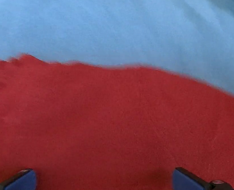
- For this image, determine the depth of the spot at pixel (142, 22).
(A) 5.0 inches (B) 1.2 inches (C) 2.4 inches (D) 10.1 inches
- D
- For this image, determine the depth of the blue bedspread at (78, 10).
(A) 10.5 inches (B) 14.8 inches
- A
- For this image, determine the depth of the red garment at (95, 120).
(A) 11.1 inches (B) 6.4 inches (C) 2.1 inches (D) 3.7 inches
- B
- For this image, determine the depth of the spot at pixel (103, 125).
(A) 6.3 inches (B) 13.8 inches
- A
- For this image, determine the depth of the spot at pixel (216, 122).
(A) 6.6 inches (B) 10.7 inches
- A
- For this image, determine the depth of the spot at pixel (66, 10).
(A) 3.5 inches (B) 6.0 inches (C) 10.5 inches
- C
